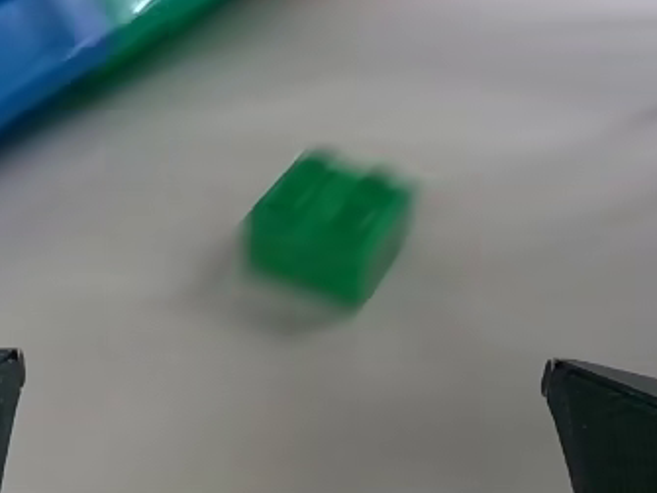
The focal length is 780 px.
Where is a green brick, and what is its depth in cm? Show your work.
Location: (330, 226)
Edges: (261, 199), (399, 251)
Size in pixels = sqrt((399 - 261)**2 + (251 - 199)**2) = 147 px
Physical size ~ 3.7 cm
Depth = focal length * physical size / size in pixels = 780 * 3.7 / 147 = 19.6 cm
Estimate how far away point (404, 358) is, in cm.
17.6
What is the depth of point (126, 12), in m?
0.238
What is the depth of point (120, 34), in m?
0.237
